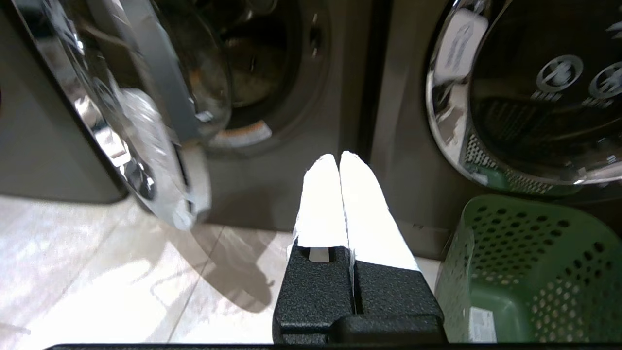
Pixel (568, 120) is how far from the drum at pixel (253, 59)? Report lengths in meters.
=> 0.571 m
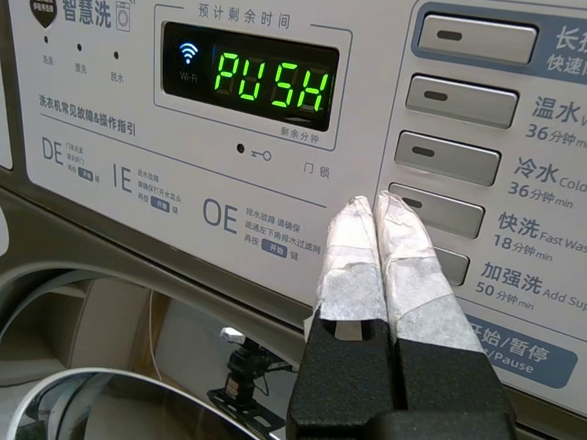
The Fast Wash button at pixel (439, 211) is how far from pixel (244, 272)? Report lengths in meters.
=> 0.083 m
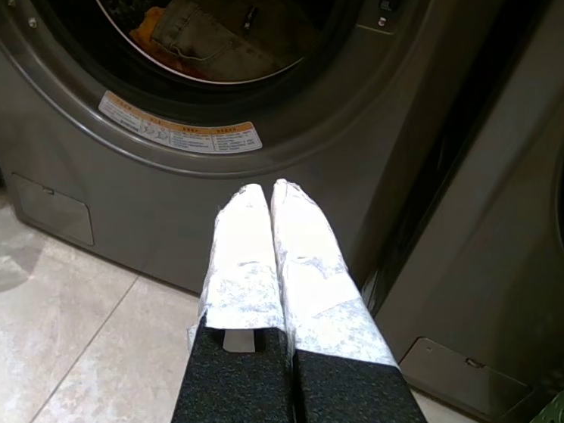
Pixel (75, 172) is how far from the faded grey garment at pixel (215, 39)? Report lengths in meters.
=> 0.299 m
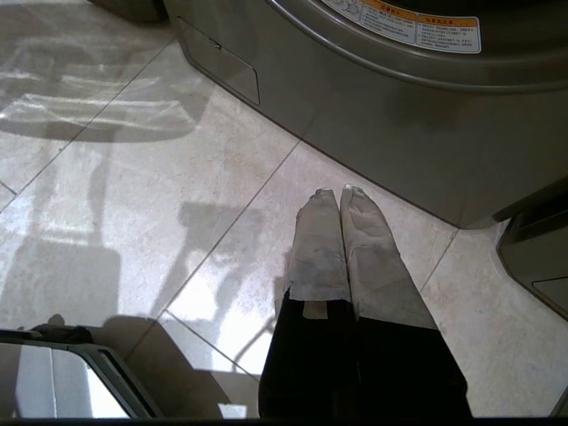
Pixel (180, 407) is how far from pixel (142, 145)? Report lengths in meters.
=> 0.454 m
